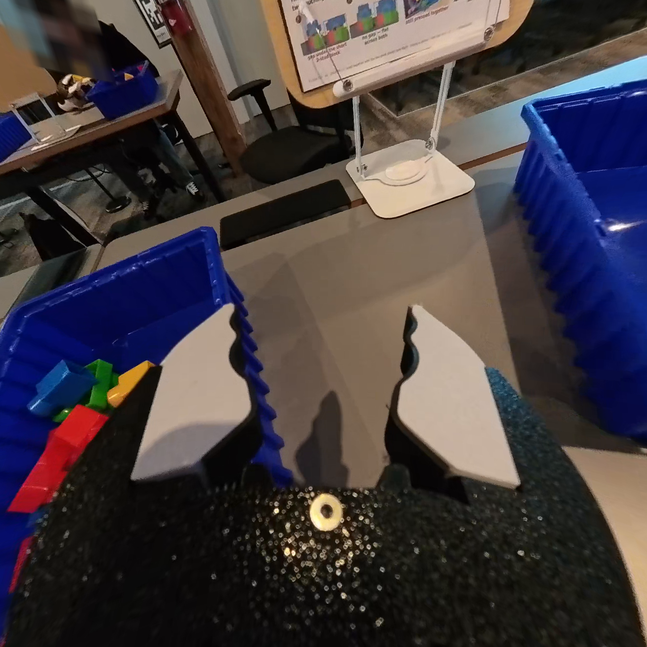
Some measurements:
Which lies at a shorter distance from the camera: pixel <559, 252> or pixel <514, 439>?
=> Pixel <514, 439>
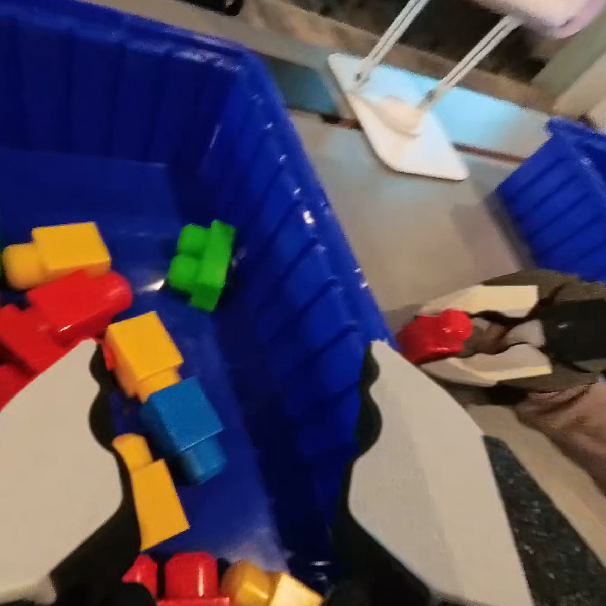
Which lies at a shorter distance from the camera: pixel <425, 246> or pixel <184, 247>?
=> Pixel <184, 247>
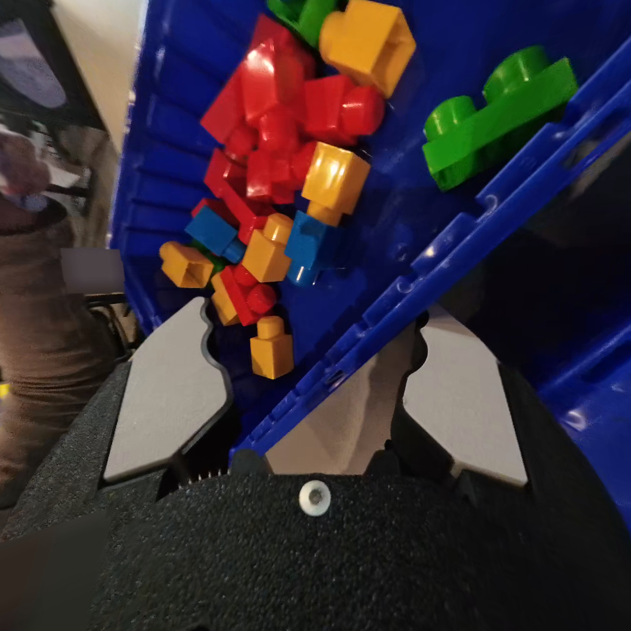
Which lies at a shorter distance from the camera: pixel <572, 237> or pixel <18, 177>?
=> Pixel <572, 237>
